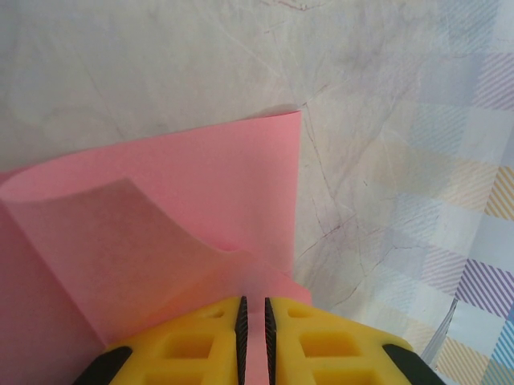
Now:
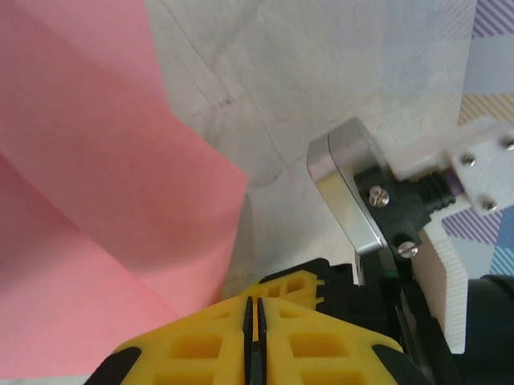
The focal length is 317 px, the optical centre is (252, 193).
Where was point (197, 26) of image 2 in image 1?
[333, 157]
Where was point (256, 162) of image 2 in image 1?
[344, 280]
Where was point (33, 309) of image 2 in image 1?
out of view
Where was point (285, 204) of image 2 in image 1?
[355, 313]
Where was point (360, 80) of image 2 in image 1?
[436, 176]
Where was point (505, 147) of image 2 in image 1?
out of view
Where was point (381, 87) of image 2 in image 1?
[448, 177]
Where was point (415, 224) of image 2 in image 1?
out of view
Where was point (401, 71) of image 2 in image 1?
[465, 159]
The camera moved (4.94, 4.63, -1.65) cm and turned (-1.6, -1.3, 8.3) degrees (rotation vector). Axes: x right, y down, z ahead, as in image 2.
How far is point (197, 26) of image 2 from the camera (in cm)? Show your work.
Match in image 1: (333, 157)
Lens distortion: small
Without the rotation = (333, 157) rotated by (1.6, 1.3, -8.3) degrees = (334, 136)
Parallax in x = 334 − 197 = 137 px
Pixels from centre = 334 − 252 = 82 px
Depth = (focal length × move right − pixels from centre × move ahead) ÷ parallax = (317 × 4.94 − 82 × (-1.65)) ÷ 137 = (1565.98 − (-135.3)) ÷ 137 = 1701.28 ÷ 137 = 12.4 cm
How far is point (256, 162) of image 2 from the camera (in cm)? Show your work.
Match in image 1: (344, 280)
Lens distortion: small
Without the rotation = (344, 280) rotated by (1.6, 1.3, -8.3) degrees = (362, 257)
Parallax in x = 362 − 256 = 106 px
Pixels from centre = 362 − 252 = 110 px
Depth = (focal length × move right − pixels from centre × move ahead) ÷ parallax = (317 × 4.94 − 110 × (-1.65)) ÷ 106 = (1565.98 − (-181.5)) ÷ 106 = 1747.48 ÷ 106 = 16.5 cm
